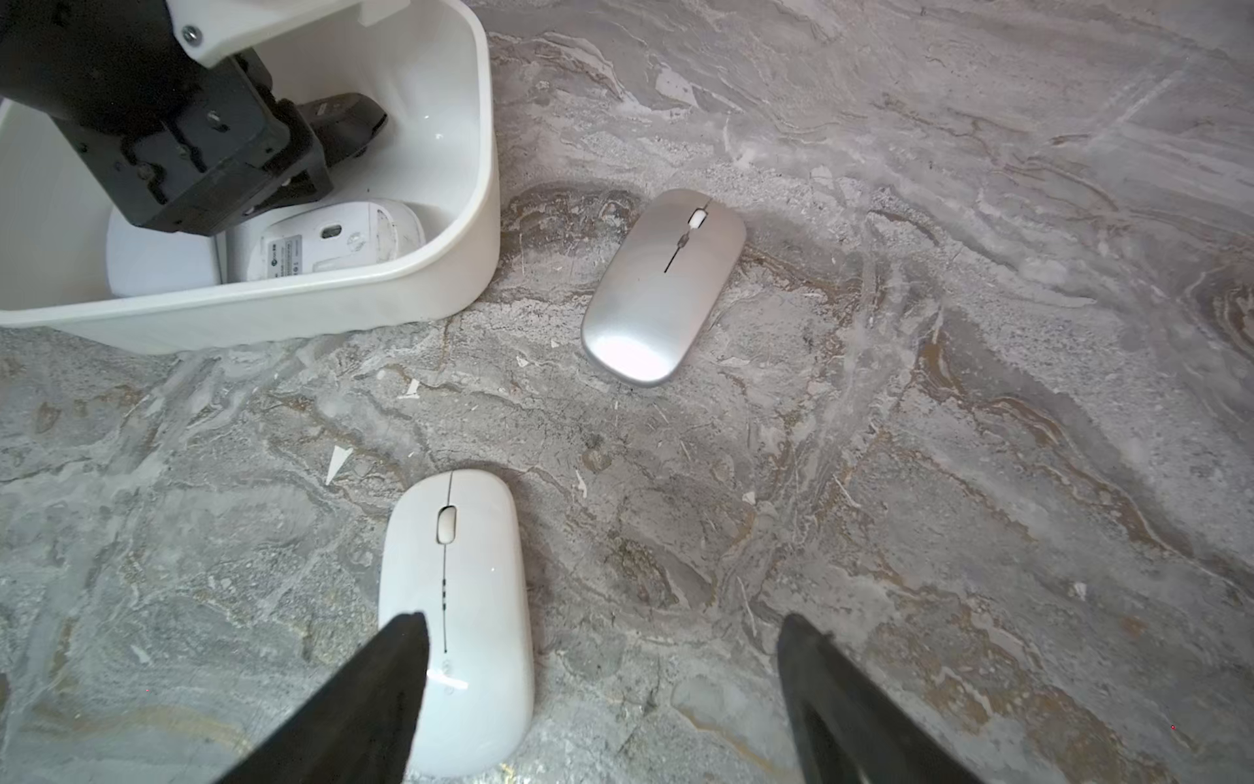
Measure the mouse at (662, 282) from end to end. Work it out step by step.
Physical size ≈ 10.8 cm
Endpoints: (613, 373), (709, 196)
Size in pixels = sqrt((709 - 613)^2 + (373 - 196)^2) = 201 px
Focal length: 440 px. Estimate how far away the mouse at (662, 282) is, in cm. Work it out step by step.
Distance = focal length * physical size / size in pixels = 440 * 10.8 / 201 = 23.6 cm
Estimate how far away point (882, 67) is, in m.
0.29
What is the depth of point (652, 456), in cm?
22.0
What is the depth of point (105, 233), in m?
0.25
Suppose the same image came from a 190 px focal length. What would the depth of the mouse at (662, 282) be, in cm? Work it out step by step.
Distance = focal length * physical size / size in pixels = 190 * 10.8 / 201 = 10.2 cm
